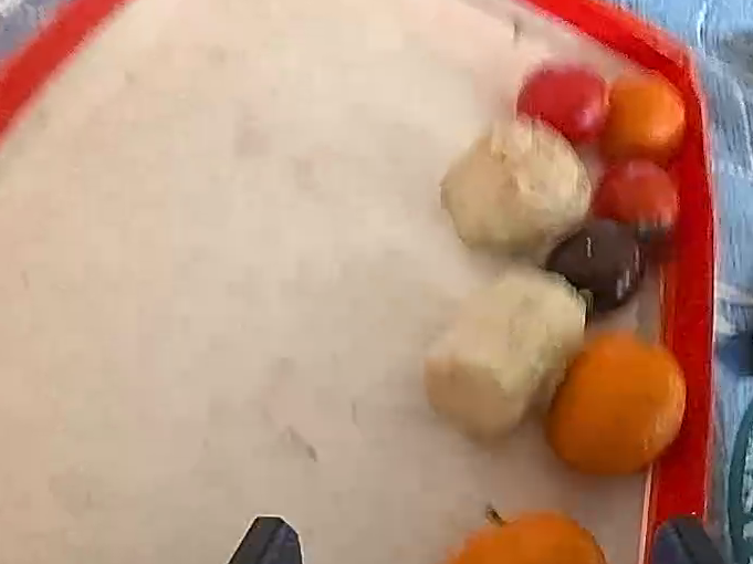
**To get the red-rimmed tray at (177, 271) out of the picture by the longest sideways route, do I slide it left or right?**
right

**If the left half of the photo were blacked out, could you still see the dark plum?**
yes

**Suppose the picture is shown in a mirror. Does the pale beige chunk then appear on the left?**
yes

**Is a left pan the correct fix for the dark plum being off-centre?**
no

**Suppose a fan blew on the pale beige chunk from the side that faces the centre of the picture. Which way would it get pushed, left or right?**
right

